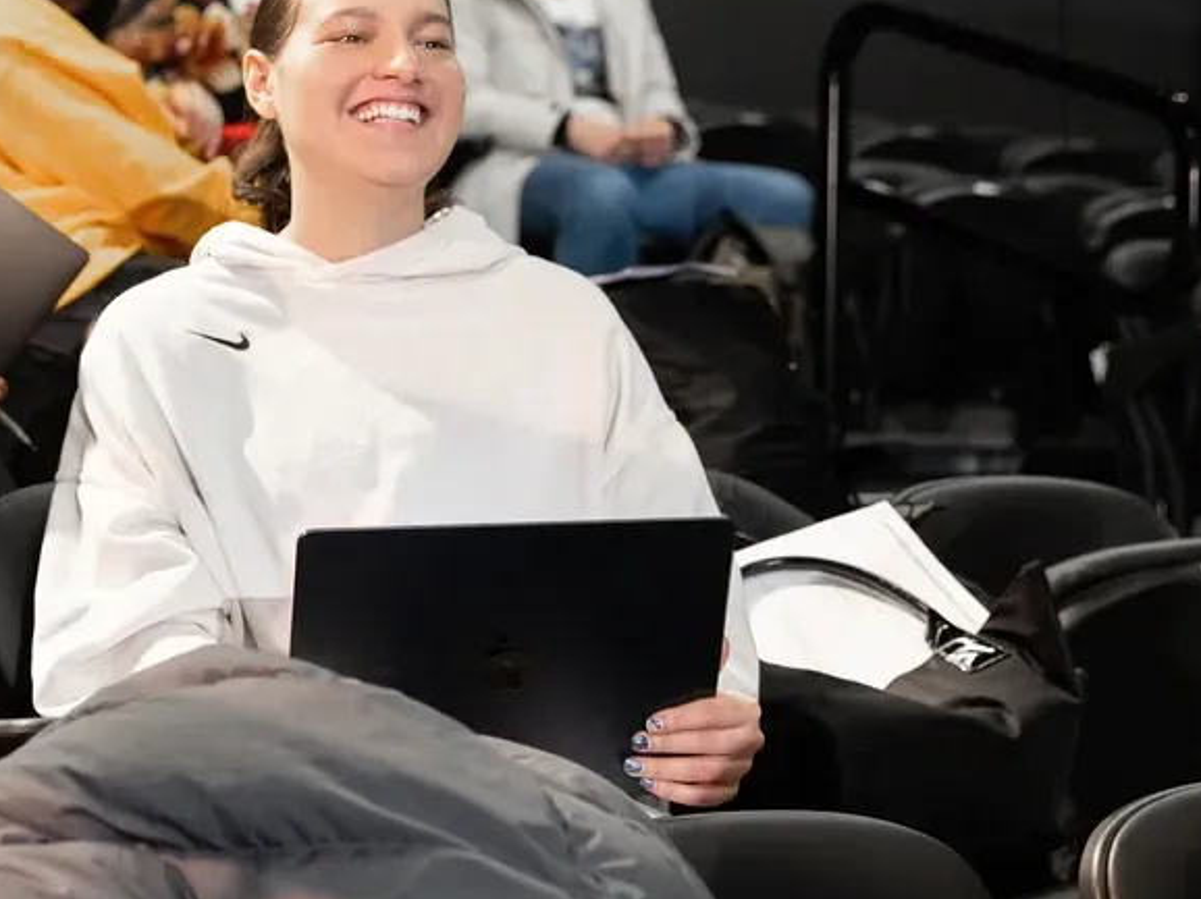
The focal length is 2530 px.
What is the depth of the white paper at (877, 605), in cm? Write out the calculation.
Opposite edges: (758, 658), (967, 586)
Actual span: about 19.8 cm
Span in pixels = sqrt((967 - 758)^2 + (658 - 586)^2) = 221 px
Distance from the camera = focal length * actual span / span in pixels = 2530 * 19.8 / 221 = 226.7 cm
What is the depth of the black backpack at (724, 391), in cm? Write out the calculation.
Opposite edges: (673, 265), (815, 518)
Actual span: about 34.4 cm
Span in pixels = sqrt((815 - 673)^2 + (518 - 265)^2) = 290 px
Distance from the camera = focal length * actual span / span in pixels = 2530 * 34.4 / 290 = 300.1 cm
